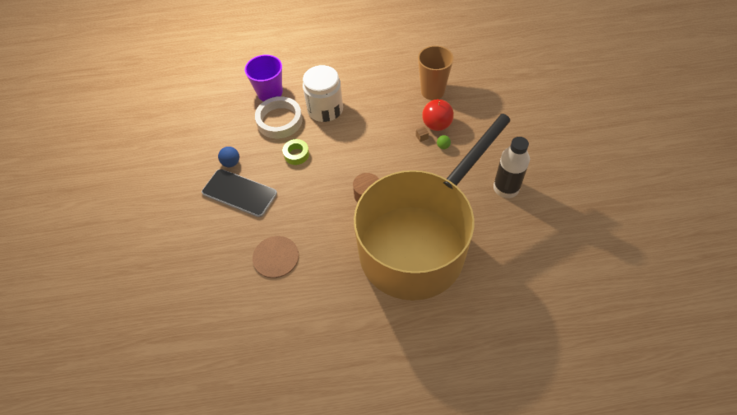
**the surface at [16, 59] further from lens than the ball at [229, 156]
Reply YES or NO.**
YES.

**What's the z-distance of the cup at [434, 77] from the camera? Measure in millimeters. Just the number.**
1144

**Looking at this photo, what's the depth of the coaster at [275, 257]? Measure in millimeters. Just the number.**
1010

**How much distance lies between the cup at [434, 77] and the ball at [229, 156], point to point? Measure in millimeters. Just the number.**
452

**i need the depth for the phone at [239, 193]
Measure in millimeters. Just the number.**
1085

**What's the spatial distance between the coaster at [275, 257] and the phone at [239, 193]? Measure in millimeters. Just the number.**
165

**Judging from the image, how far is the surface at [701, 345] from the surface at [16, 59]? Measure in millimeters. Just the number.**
1577

